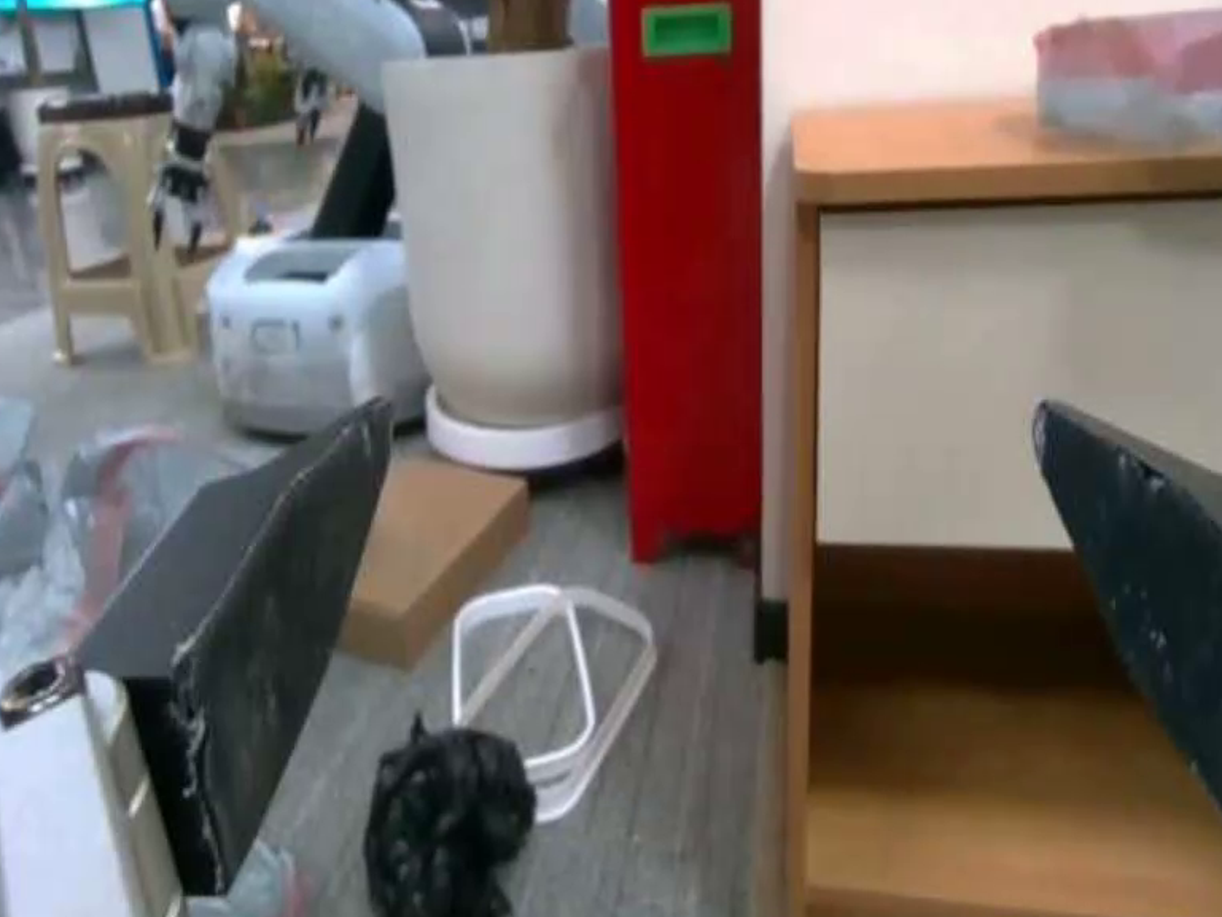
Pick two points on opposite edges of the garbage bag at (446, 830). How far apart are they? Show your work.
Actual size ≈ 12.0 cm
Edges: (370, 815), (522, 846)
Apparent size = √((522 - 370)² + (846 - 815)²) = 155 px
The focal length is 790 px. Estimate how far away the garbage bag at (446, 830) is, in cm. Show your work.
Depth = focal length × actual size / apparent size = 790 × 12.0 / 155 = 61.2 cm
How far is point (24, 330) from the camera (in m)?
2.16
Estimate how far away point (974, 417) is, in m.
0.42
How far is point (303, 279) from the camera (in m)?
1.36
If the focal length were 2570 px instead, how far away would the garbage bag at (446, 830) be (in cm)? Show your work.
Depth = focal length × actual size / apparent size = 2570 × 12.0 / 155 = 199.0 cm
